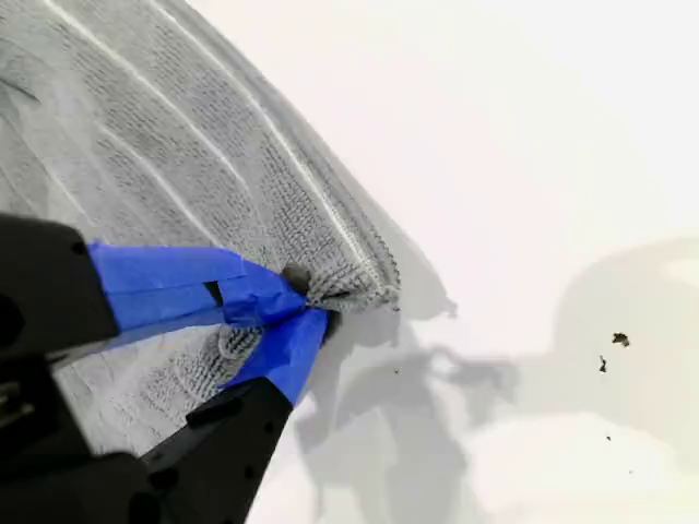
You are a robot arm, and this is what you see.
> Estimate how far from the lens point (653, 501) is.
140 mm
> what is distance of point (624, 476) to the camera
143 mm
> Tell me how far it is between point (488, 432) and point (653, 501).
48 mm
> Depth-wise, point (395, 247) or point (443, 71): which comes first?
Point (443, 71)
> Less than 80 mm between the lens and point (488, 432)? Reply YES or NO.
NO
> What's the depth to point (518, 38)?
128 mm
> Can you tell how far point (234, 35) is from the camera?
170 mm
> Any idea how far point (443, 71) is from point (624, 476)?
127 mm
